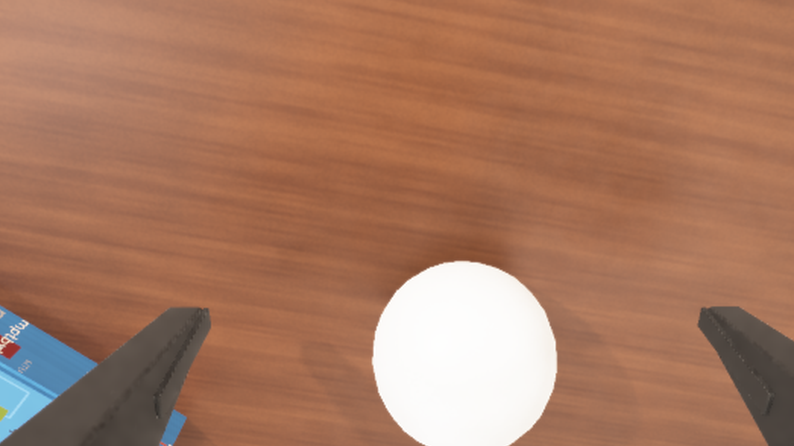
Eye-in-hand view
Follow the gripper's pointing line: does it get within 4.5 cm of the spot at (44, 69)?
A. No
B. Yes
Answer:
A
Follow the gripper's pointing line: does it get within 1 cm of the spot at (377, 305)?
A. Yes
B. No
Answer:
B
How much space is there between your fingertips and the spot at (20, 213)?
A. 21 cm
B. 5 cm
C. 3 cm
D. 11 cm
Answer:
D
Am I, at my fingertips, closer than 3 cm to the ball seen at (465, 358)?
A. Yes
B. No
Answer:
A
